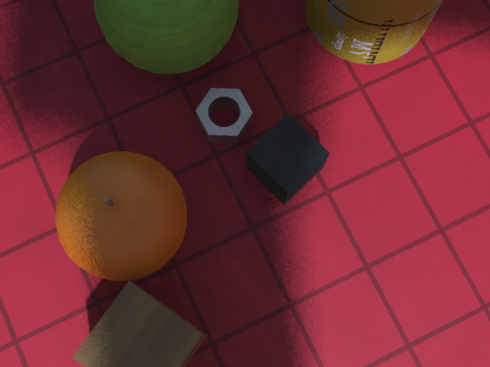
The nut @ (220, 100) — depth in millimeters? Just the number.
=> 353
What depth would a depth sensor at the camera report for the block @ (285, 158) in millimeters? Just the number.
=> 324
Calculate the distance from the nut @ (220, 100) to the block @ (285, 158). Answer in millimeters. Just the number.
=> 54
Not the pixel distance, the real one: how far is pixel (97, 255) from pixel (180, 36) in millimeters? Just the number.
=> 108
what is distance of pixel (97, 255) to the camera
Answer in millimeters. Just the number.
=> 293
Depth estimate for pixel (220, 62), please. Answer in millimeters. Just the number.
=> 367
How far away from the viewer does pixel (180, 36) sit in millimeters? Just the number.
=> 312
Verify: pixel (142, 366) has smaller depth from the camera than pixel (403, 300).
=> yes
